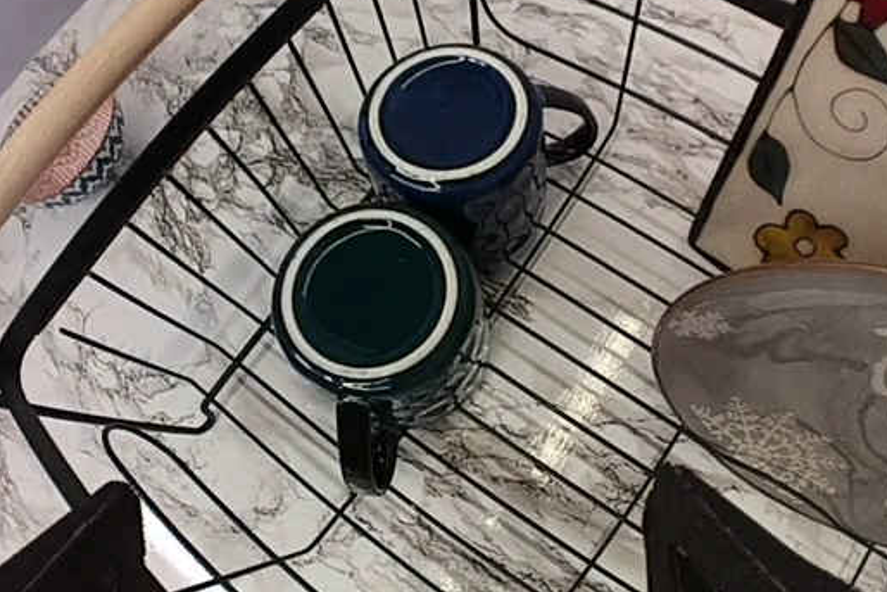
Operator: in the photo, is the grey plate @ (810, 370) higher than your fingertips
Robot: yes
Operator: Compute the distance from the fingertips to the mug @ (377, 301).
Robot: ~13.4cm
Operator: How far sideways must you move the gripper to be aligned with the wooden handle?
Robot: left 10.2cm
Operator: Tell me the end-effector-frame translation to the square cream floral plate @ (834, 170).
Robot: right 19.2cm; up 1.7cm; forward 13.0cm
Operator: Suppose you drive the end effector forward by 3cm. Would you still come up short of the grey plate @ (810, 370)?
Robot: yes
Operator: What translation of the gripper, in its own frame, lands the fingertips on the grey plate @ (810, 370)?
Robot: right 15.5cm; down 3.8cm; forward 7.0cm
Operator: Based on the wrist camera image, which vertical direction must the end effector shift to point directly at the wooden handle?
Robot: up
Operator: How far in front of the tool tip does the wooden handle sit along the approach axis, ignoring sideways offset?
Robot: ~13.2cm
